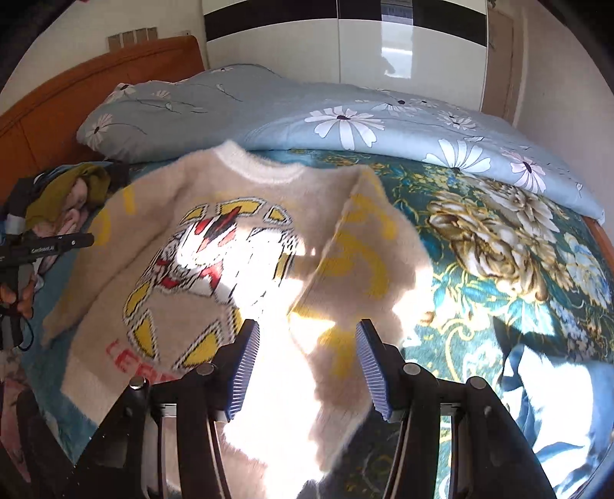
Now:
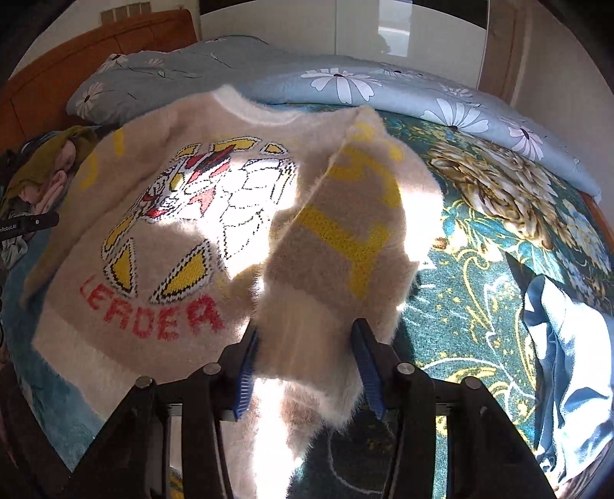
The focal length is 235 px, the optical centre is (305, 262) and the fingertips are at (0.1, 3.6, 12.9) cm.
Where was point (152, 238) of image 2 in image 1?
[168, 311]
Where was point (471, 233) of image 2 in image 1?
[460, 301]
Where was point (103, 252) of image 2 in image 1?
[125, 318]
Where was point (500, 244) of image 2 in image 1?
[490, 307]
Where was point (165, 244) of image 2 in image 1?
[181, 319]
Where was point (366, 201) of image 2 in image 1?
[354, 295]
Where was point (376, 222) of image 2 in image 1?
[363, 313]
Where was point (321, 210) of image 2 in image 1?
[314, 307]
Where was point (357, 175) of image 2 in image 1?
[349, 265]
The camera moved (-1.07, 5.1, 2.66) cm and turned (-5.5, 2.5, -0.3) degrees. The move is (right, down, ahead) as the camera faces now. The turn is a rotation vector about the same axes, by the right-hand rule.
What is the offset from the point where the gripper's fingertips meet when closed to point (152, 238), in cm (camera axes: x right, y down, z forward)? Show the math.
In image 1: (168, 311)
Lens distortion: too large to triangulate
Depth by eye ≈ 18.0 cm
Right of the camera ≈ -14.0 cm
Down from the camera ≈ -2.1 cm
Offset = (right, down, depth) − fingertips = (-14.0, -2.1, 18.0) − (0.1, 3.6, 12.9) = (-14.1, -5.7, 5.1) cm
Would closing now pinch that exact spot? no
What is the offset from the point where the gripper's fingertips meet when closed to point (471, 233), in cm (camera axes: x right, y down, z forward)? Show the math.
In image 1: (460, 301)
Lens distortion: too large to triangulate
Depth by eye ≈ 19.0 cm
Right of the camera ≈ 16.5 cm
Down from the camera ≈ -2.9 cm
Offset = (right, down, depth) − fingertips = (16.5, -2.9, 19.0) − (0.1, 3.6, 12.9) = (16.4, -6.5, 6.1) cm
Would closing now pinch that exact spot? no
